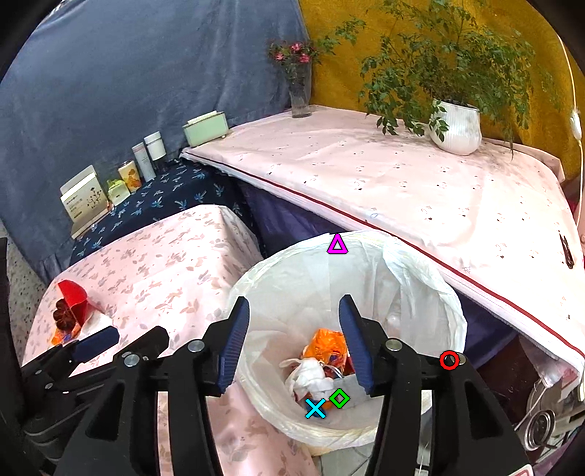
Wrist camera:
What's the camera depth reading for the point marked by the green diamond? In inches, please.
12.0 inches
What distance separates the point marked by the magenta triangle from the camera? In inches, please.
12.2 inches
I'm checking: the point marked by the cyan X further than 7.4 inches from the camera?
yes
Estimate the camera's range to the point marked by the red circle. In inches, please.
2.4 inches
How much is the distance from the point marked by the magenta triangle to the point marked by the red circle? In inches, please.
10.0 inches
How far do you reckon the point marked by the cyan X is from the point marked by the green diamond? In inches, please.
1.9 inches
